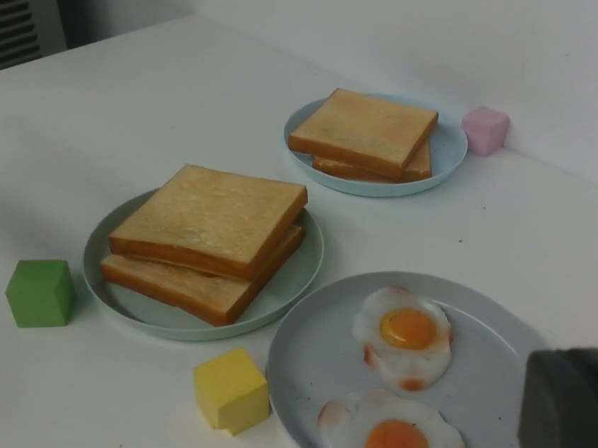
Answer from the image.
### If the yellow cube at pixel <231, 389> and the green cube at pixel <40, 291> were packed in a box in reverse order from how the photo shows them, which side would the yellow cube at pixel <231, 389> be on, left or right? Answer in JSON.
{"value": "left"}

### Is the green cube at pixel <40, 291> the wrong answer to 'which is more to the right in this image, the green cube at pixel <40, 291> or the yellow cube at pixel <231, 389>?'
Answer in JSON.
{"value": "yes"}

